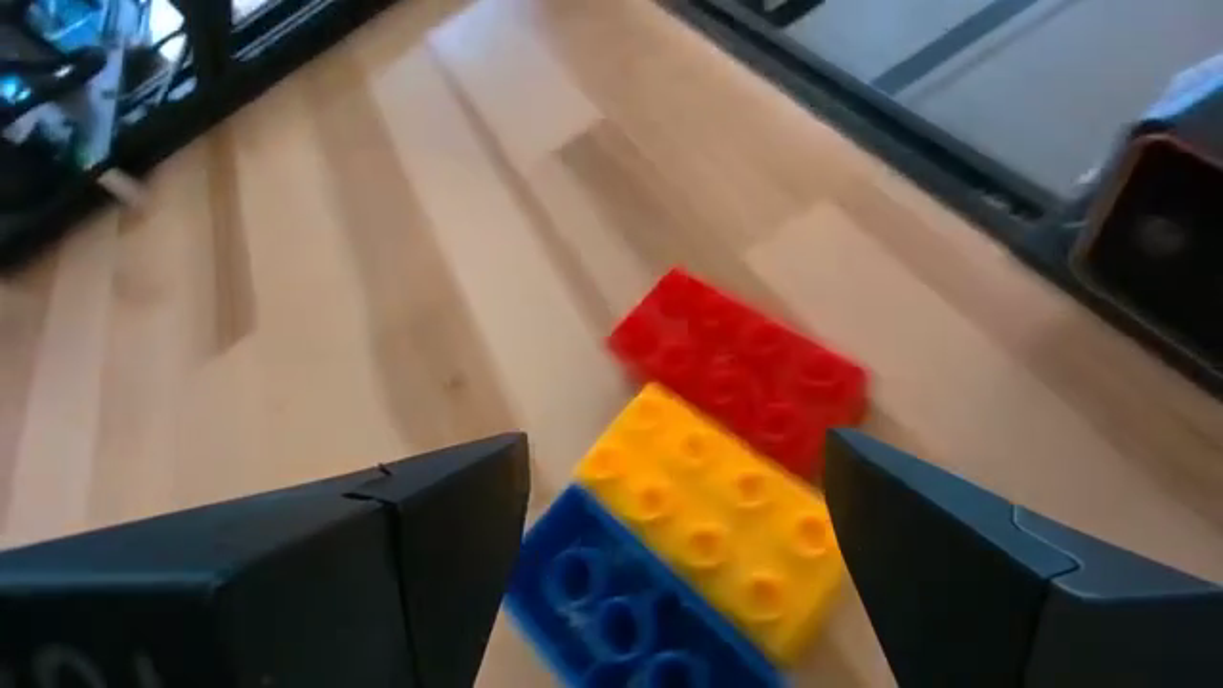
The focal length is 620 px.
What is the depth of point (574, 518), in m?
0.137
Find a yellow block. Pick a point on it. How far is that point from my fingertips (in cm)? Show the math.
Where the fingertips would meet: pixel (675, 457), depth ≈ 11.0 cm
Yellow block: pixel (732, 522), depth ≈ 12.5 cm
Ahead = object depth − fingertip depth = 12.5 − 11.0 = 1.5 cm
Right of the fingertips ≈ 1.3 cm
Down from the fingertips ≈ 1.6 cm
Straight-line distance = √(ahead² + right² + down²) = √(1.5² + 1.3² + 1.6²) = 2.5 cm
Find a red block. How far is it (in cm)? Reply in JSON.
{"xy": [778, 388], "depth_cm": 14.2}
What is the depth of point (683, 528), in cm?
12.7
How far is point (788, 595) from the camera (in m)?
0.116
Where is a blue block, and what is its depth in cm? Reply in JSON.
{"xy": [622, 627], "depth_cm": 12.4}
